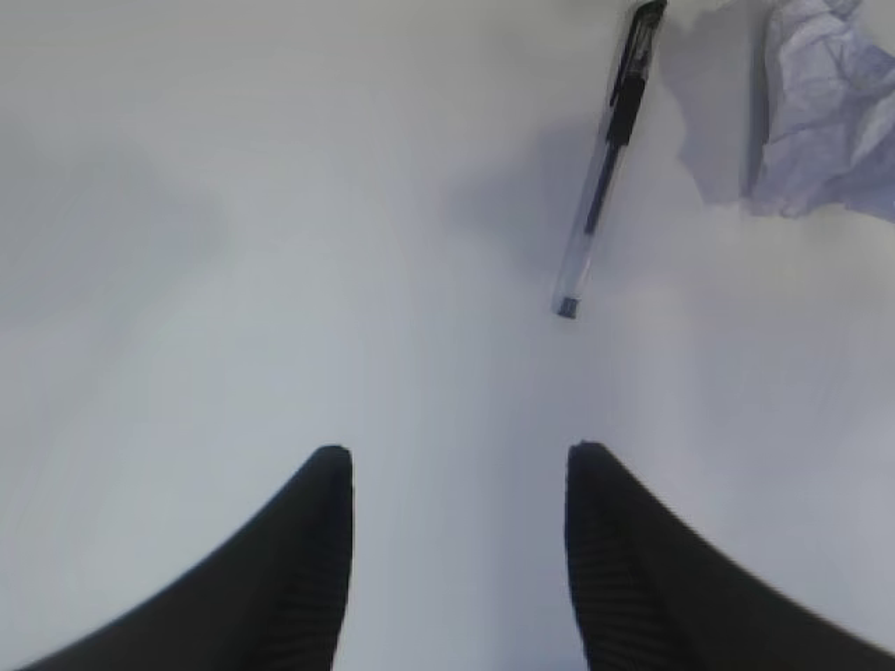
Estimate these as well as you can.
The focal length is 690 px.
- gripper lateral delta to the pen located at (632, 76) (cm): right: 7.9
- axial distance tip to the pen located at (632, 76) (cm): 22.7
